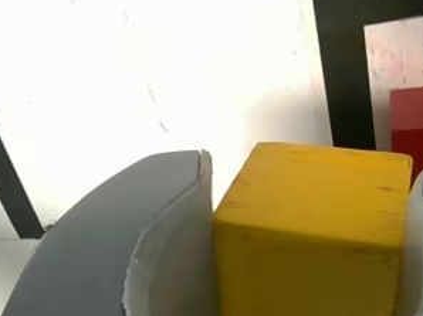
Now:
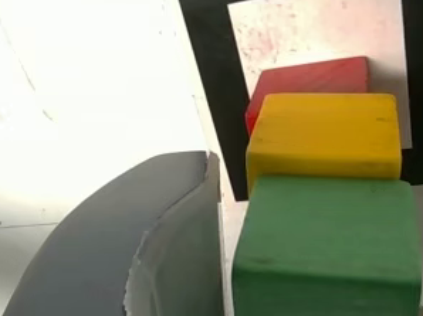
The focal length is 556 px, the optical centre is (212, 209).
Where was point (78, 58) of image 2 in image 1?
[205, 73]
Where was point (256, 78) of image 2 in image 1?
[384, 97]
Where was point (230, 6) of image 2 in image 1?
[366, 28]
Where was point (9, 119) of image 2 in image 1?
[123, 129]
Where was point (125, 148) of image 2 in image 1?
[238, 161]
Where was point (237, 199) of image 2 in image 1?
hidden
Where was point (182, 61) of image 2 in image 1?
[309, 79]
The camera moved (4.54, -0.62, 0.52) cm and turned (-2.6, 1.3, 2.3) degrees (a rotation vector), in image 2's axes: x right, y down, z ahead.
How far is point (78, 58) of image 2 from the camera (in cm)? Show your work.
Same point in image 1: (205, 73)
Lens distortion: small
With the camera's turn undone = (205, 73) rotated by (2.6, -1.3, -2.3) degrees = (186, 47)
Parallax in x = 186 - 78 = 108 px
Pixels from centre = 186 - 212 = -26 px
Depth = (focal length × move right - pixels from centre × move ahead) / parallax = (556 × 4.54 - (-26) × 0.52) / 108 = (2524.24 - (-13.52)) / 108 = 2537.76 / 108 = 23.5 cm
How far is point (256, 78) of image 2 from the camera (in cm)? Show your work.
Same point in image 1: (384, 97)
Lens distortion: small
With the camera's turn undone = (384, 97) rotated by (2.6, -1.3, -2.3) degrees = (367, 65)
Parallax in x = 367 - 256 = 111 px
Pixels from centre = 367 - 212 = 155 px
Depth = (focal length × move right - pixels from centre × move ahead) / parallax = (556 × 4.54 - 155 × 0.52) / 111 = (2524.24 - 80.6) / 111 = 2443.64 / 111 = 22.0 cm
